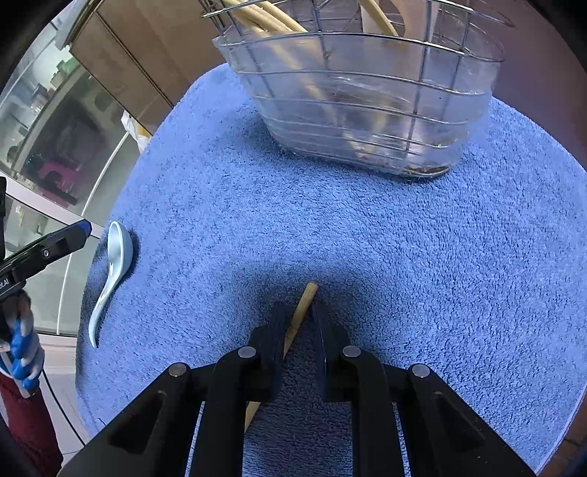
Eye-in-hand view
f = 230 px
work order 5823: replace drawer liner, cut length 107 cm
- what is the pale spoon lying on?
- it's lying on the blue cloth.
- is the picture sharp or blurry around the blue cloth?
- fairly sharp, with visible texture
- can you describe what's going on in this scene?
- a black two-fingered gripper is reaching over a surface covered with a fuzzy blue cloth, with a thin wooden stick near its fingertips. a wire basket with a clear liner holds some utensils at the back, and a pale spoon lies off to the left. part of someone's hand and another black device show at the left edge.
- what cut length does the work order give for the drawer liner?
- the cut length is 107 cm.
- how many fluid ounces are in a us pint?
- there are 16 us fluid ounces in a us pint.
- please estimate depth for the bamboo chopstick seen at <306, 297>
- Roughly 0.200 m.
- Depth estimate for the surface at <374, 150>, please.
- Roughly 0.186 m.
